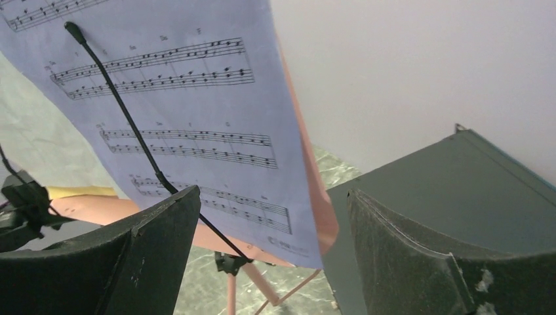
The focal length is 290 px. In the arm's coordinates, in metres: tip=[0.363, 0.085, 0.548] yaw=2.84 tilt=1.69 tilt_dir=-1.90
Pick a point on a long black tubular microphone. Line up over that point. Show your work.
Long black tubular microphone: at (72, 27)
Where the gripper would land: (300, 254)
Gap right in the picture ≈ -0.100 m
Gap up in the picture ≈ 0.077 m
Picture right, in the arm's axes = (cos(yaw), sin(yaw)) = (cos(2.84), sin(2.84)) = (-0.955, 0.297)
Picture up, in the arm's axes = (-sin(yaw), cos(yaw)) = (-0.297, -0.955)
Move = gap right * picture right + gap up * picture up = -0.100 * (-0.955, 0.297) + 0.077 * (-0.297, -0.955) = (0.073, -0.103) m
Target = tip + move = (0.363, 0.085) + (0.073, -0.103) = (0.436, -0.018) m
Length of the move = sqrt(0.073^2 + (-0.103)^2) = 0.126 m
Lined up before moving (within 0.02 m)? 0.126 >= 0.02, so no
